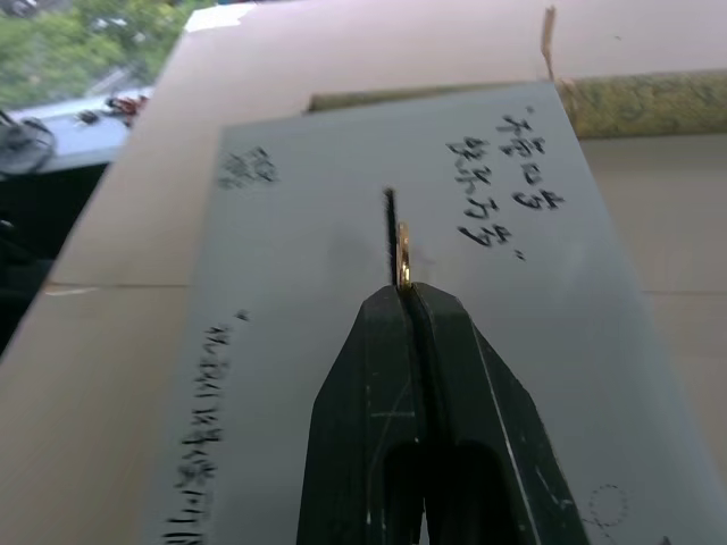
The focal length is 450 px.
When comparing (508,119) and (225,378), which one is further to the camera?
(508,119)

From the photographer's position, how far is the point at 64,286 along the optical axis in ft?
1.136

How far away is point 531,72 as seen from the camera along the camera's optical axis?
38.0 centimetres

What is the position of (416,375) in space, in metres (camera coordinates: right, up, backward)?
(0.007, -0.015, -0.066)

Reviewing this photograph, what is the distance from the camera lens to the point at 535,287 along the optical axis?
0.390 ft

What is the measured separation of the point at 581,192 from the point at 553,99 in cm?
3.4

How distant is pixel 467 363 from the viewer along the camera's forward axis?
0.218ft

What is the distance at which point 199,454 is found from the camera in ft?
0.343

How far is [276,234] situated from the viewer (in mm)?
135

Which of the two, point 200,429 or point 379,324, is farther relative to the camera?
point 200,429

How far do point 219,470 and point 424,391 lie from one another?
0.061 metres

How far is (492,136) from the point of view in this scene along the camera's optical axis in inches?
5.69

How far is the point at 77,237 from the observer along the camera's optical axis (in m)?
0.374

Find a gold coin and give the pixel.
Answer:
[402, 256]

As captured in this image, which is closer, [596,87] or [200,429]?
[200,429]

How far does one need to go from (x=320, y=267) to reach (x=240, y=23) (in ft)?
1.731

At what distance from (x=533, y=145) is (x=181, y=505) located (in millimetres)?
137

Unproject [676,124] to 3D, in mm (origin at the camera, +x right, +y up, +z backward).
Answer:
(215, 101, -311)
